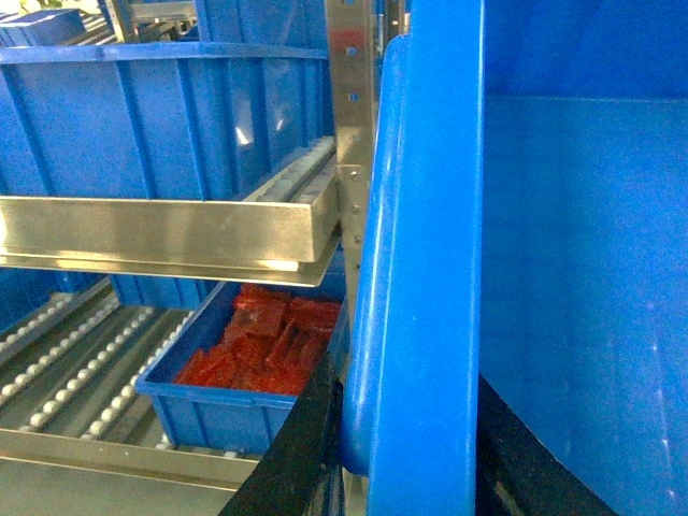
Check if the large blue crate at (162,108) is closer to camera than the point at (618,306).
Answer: No.
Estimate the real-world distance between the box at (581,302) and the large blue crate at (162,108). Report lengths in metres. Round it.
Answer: Roughly 0.43 metres.
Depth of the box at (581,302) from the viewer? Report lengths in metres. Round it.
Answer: Roughly 0.23 metres.
